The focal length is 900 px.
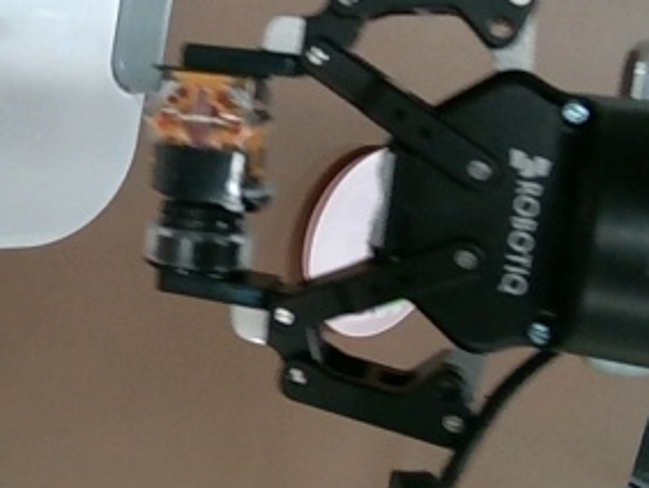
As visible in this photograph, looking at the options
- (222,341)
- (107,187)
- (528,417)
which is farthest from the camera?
(528,417)

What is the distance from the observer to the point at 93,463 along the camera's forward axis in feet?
2.336

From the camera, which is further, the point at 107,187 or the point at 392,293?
the point at 107,187

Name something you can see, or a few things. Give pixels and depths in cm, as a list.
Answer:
- switch [208, 171]: 24.1 cm

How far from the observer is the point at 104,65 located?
44.3 cm

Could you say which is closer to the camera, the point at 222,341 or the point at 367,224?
the point at 222,341

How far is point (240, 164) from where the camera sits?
243 mm

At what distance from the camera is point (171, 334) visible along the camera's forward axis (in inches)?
28.62

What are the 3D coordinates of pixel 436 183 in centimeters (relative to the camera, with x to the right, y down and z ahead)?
(2.8, -1.6, 23.4)

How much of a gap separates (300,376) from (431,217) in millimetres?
60

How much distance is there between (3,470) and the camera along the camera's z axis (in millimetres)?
654

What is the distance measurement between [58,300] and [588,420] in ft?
2.767

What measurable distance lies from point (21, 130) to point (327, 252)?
0.418m

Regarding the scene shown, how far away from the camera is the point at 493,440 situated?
1116mm

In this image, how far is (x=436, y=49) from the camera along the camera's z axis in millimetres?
845

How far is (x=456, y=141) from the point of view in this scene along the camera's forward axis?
0.751 feet

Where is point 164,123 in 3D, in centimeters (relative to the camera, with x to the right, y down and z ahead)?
(-4.4, -3.3, 24.2)

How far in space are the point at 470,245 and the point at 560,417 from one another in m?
1.034
